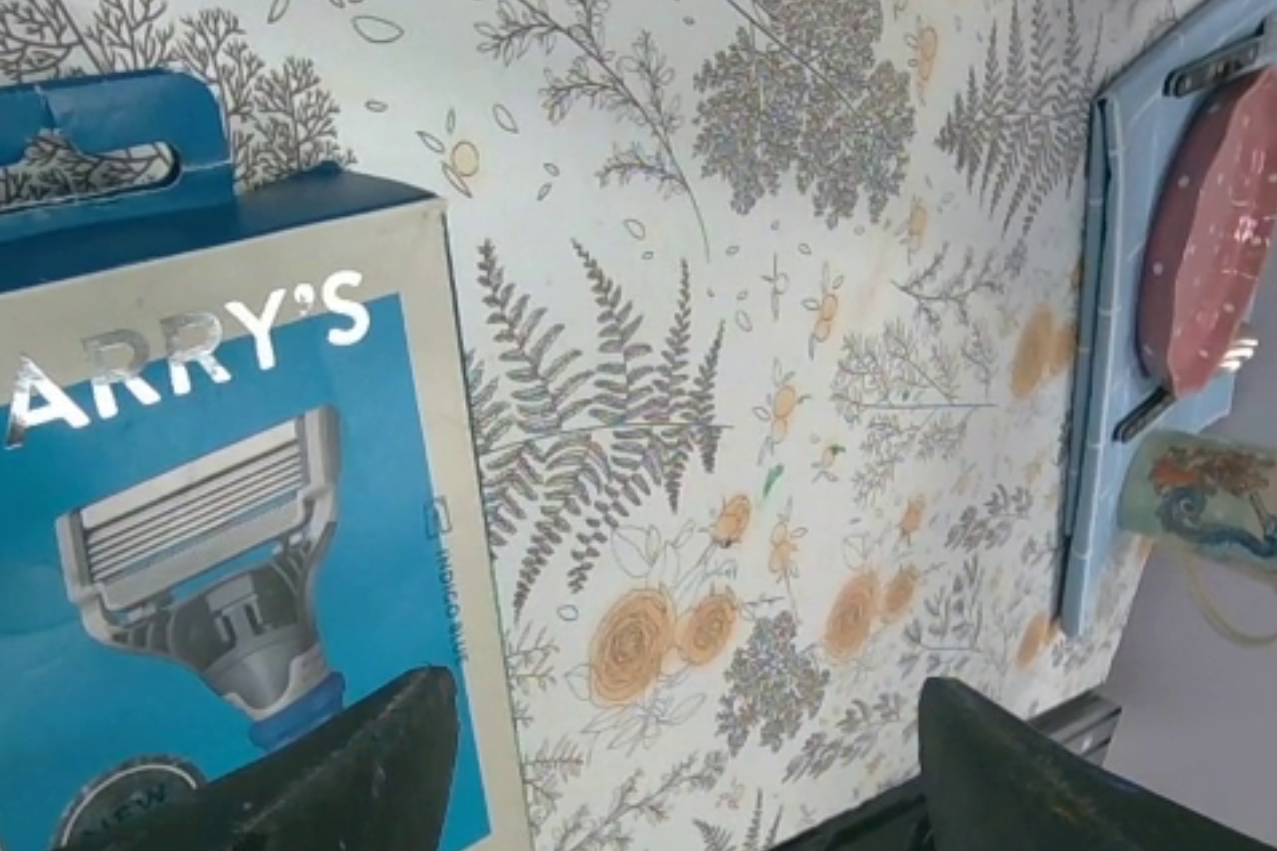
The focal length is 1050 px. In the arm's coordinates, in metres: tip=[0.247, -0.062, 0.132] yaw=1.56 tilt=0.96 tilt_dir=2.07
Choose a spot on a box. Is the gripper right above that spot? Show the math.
Box: at (169, 499)
Spot straight below the gripper: (343, 539)
Gap right in the picture: about -0.029 m
Gap up in the picture: about 0.018 m
Picture right, in the arm's axes = (cos(yaw), sin(yaw)) = (cos(1.56), sin(1.56)) = (0.011, 1.000)
Picture up, in the arm's axes = (-sin(yaw), cos(yaw)) = (-1.000, 0.011)
Move = gap right * picture right + gap up * picture up = -0.029 * (0.011, 1.000) + 0.018 * (-1.000, 0.011) = (-0.018, -0.029) m
Goal = tip + move = (0.247, -0.062) + (-0.018, -0.029) = (0.229, -0.091) m
Length of the move = sqrt((-0.018)^2 + (-0.029)^2) = 0.034 m
Lined up (within 0.02 m)? 0.034 >= 0.02, so no
